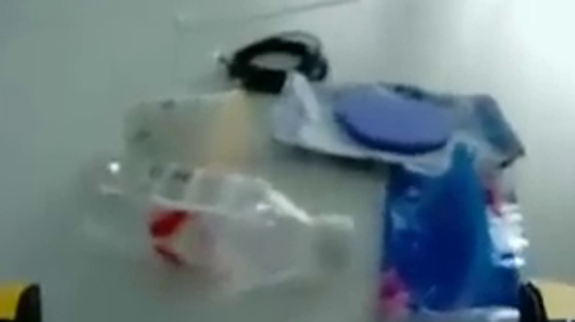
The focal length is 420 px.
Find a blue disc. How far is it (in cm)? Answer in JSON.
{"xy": [388, 121], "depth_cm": 35.7}
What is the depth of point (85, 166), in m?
0.319
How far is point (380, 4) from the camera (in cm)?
62.2
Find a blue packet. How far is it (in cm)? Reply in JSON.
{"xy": [453, 241], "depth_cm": 22.7}
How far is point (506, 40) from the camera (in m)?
0.537
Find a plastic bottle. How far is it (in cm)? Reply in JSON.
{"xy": [226, 226], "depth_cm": 22.4}
